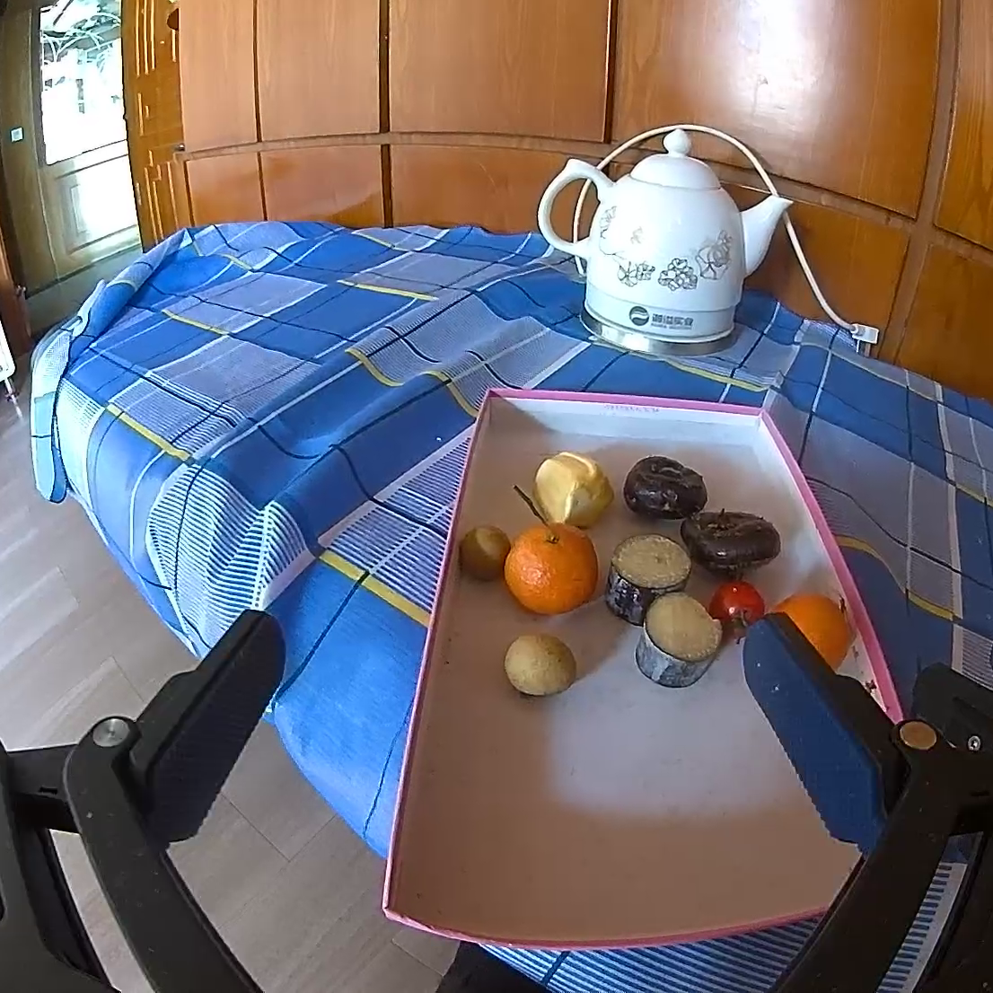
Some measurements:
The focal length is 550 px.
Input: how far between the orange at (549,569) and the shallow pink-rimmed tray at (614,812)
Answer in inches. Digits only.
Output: 4.1
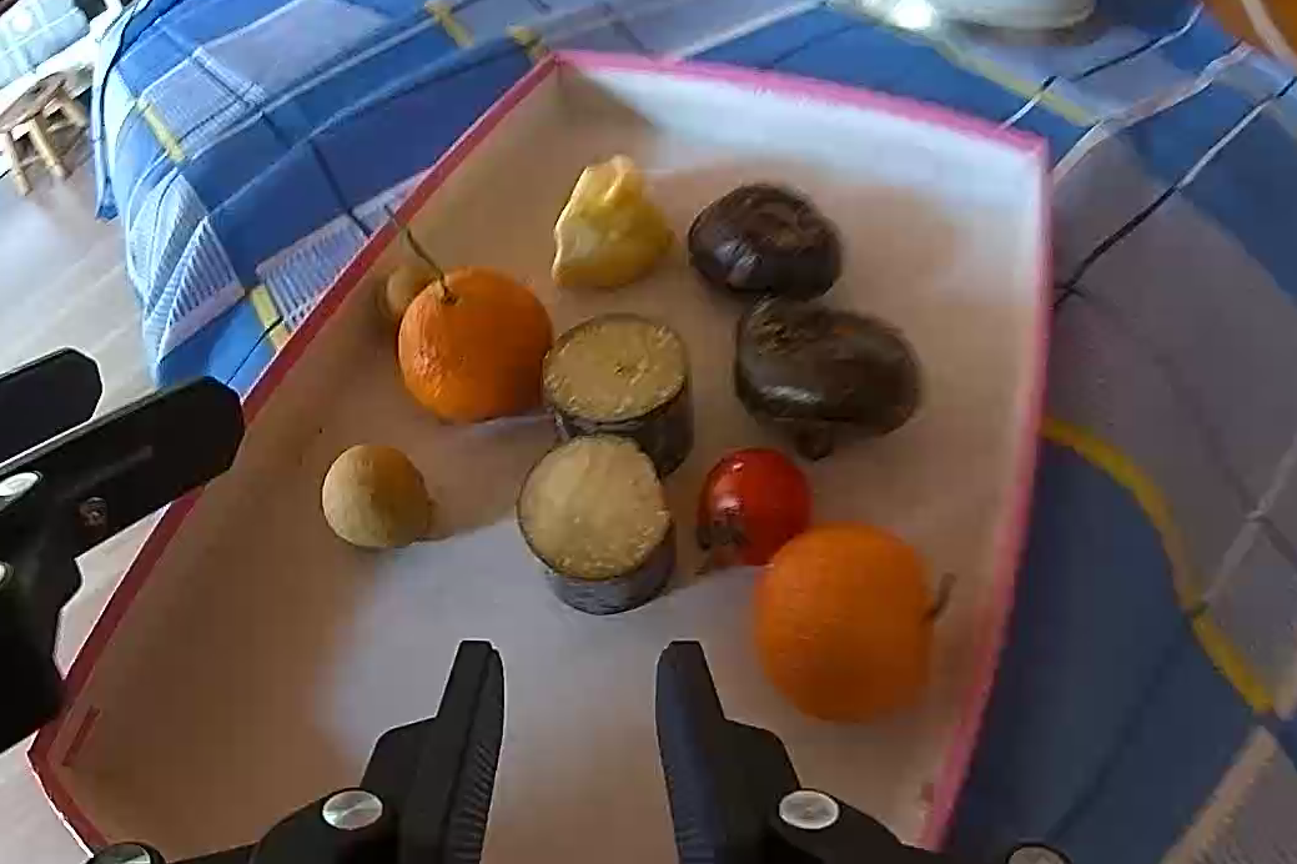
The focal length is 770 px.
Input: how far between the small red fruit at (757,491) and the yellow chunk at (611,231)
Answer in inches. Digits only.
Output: 3.7
